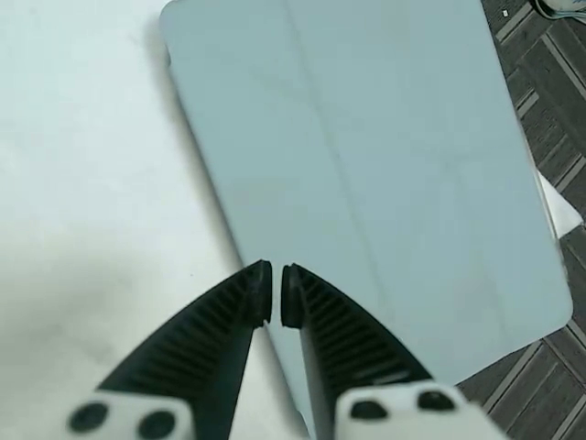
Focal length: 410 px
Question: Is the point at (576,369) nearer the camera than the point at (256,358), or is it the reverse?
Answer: point at (256,358)

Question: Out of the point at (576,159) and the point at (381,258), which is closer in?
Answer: point at (381,258)

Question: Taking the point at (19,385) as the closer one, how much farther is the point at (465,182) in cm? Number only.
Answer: 4.4

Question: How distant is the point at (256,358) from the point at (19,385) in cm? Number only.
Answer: 11.8

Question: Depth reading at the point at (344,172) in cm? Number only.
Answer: 23.3

